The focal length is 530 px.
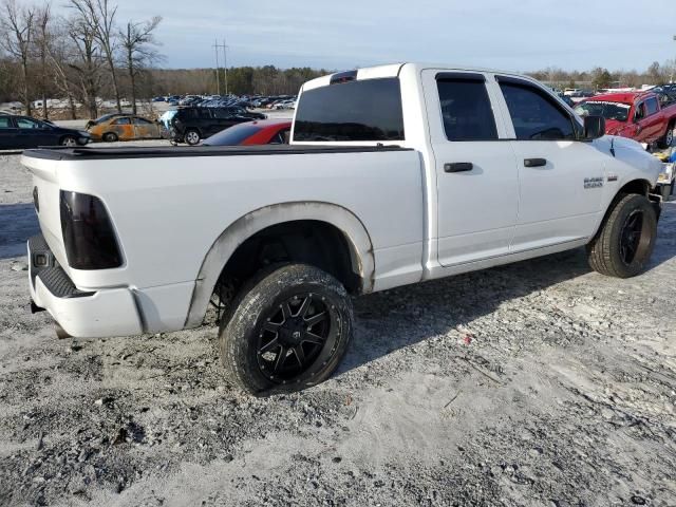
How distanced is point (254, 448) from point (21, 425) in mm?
1278

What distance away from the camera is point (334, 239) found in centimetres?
344

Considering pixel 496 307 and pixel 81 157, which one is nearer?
pixel 81 157

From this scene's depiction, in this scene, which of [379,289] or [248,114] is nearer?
[379,289]

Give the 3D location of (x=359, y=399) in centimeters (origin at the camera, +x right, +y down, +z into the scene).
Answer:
(13, 87, 315)

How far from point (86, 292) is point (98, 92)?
50359 mm

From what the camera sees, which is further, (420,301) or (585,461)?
(420,301)

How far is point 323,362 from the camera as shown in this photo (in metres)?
3.26

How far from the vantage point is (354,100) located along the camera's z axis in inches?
162

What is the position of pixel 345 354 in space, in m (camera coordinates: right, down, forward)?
(0.05, 0.65, 3.39)

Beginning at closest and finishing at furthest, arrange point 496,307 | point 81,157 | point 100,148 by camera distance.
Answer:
point 81,157 → point 100,148 → point 496,307

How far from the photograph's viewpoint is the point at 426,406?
121 inches

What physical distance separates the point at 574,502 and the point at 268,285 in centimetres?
180

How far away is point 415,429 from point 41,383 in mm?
2281

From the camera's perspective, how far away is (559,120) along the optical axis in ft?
14.6

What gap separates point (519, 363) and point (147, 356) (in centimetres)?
254

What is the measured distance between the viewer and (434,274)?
144 inches

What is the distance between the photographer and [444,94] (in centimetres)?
373

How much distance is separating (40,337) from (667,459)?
4017 mm

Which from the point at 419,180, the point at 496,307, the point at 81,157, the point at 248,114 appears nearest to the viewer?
the point at 81,157

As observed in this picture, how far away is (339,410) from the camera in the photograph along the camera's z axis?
3.04 meters

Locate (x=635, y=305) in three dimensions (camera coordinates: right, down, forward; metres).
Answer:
(2.55, 0.45, 4.54)

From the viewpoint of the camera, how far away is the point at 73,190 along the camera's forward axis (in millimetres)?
2389
